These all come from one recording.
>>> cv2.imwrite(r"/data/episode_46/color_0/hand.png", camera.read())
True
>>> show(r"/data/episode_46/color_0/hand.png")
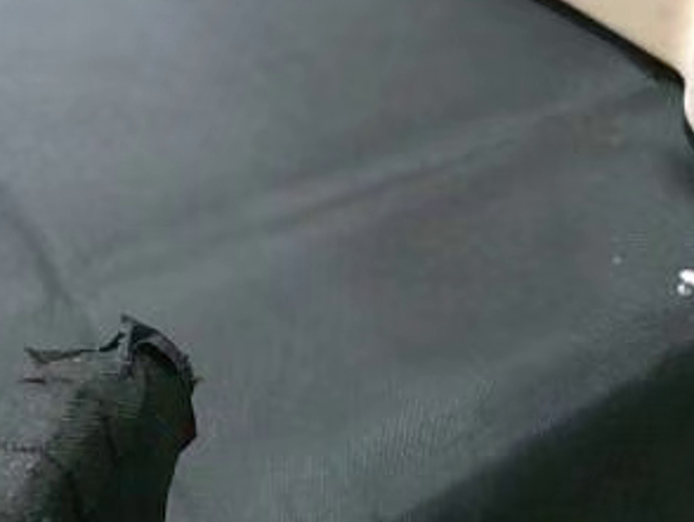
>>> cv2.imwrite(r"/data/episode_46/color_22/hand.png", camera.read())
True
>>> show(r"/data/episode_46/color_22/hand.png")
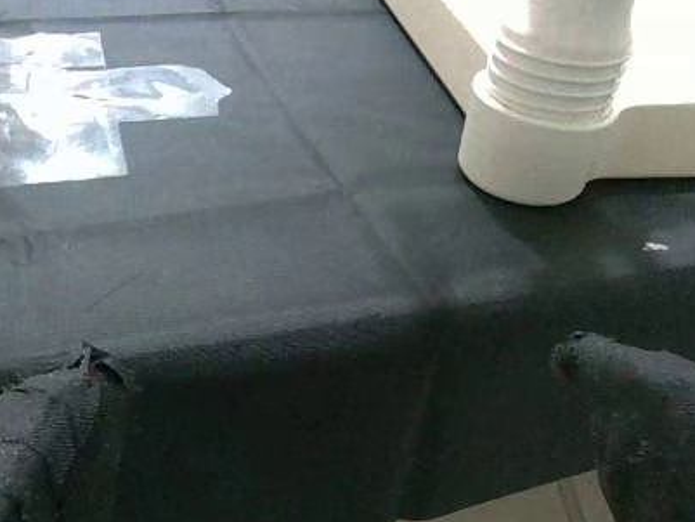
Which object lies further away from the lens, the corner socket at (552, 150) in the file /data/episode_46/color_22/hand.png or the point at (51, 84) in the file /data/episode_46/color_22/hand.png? The point at (51, 84) in the file /data/episode_46/color_22/hand.png.
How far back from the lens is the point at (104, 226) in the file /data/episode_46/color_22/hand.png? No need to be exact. About 9 inches.
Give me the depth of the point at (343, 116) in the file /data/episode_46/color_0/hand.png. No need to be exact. About 9 inches.
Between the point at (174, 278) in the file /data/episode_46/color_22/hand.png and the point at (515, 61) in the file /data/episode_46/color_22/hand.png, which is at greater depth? The point at (515, 61) in the file /data/episode_46/color_22/hand.png.
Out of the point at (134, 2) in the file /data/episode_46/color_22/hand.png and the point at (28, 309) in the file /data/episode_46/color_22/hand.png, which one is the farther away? The point at (134, 2) in the file /data/episode_46/color_22/hand.png.
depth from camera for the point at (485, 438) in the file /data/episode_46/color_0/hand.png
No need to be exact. About 6 inches.
